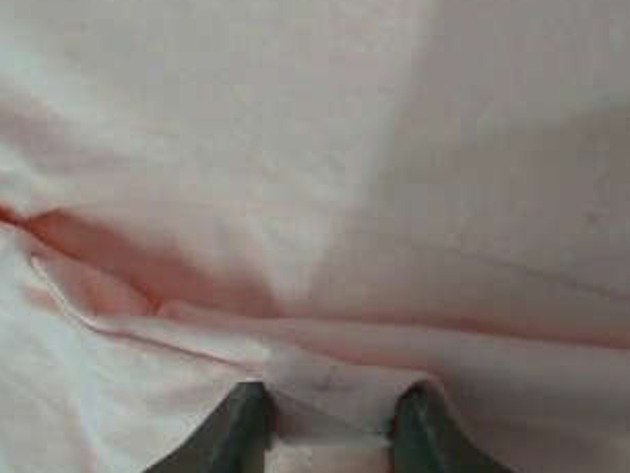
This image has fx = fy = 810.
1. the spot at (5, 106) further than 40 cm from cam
no
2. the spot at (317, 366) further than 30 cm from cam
no
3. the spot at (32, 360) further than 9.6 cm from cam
yes
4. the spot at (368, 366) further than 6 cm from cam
yes
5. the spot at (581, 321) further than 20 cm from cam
no
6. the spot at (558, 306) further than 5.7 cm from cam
yes
